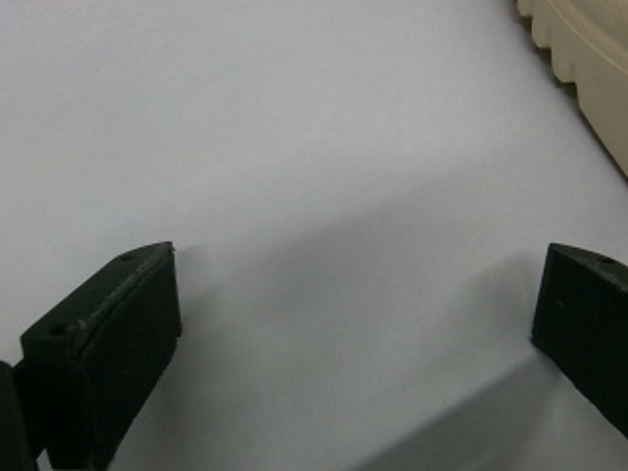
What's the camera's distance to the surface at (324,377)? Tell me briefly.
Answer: The range from the camera to the surface at (324,377) is 3.9 inches.
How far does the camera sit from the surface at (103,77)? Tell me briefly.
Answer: The surface at (103,77) lies at roughly 5.6 inches from the camera.
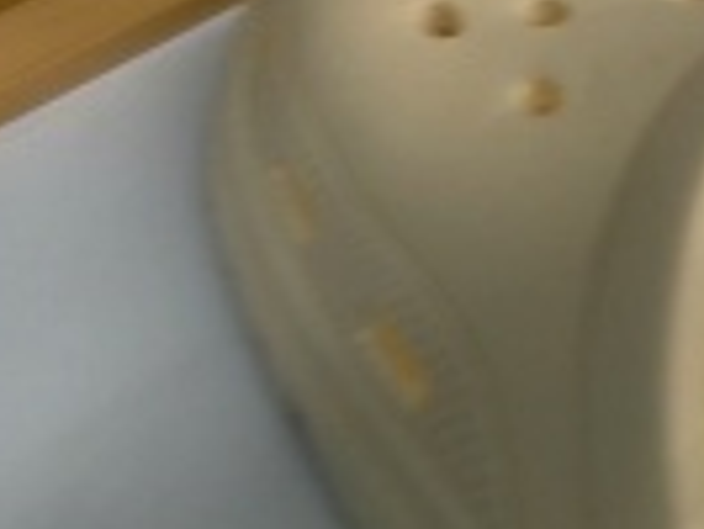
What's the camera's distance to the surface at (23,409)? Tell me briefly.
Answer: The range from the camera to the surface at (23,409) is 8.0 inches.
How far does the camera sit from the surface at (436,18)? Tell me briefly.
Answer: The surface at (436,18) lies at roughly 6.7 inches from the camera.
